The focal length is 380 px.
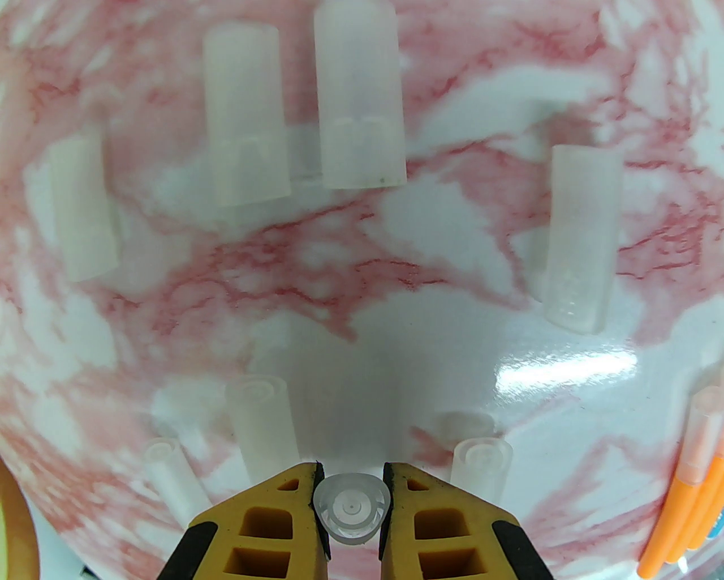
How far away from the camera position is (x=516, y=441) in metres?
0.090

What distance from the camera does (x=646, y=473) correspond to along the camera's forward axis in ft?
0.295

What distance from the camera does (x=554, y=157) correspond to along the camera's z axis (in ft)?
0.217

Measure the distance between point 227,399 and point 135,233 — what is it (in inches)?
1.98

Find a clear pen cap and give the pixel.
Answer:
[352, 510]

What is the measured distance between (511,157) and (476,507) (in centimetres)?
7.1

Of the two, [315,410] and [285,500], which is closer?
[285,500]

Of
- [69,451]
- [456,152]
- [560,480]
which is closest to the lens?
[456,152]

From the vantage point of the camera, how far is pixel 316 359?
89mm

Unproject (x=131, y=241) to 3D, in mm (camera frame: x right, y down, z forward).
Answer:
(-57, -13, 85)

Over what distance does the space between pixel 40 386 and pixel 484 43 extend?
192 mm

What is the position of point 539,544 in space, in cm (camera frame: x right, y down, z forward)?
(7.1, 9.5, 10.6)

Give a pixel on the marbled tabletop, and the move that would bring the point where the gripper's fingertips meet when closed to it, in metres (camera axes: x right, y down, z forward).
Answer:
[452, 227], offset (0.025, -0.059, -0.017)

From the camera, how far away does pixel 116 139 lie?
0.077m

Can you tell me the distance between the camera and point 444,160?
7.0cm

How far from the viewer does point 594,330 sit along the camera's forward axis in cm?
7.7

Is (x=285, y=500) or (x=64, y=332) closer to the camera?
(x=285, y=500)

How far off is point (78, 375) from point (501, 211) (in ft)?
0.460

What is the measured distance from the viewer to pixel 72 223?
8.5 centimetres
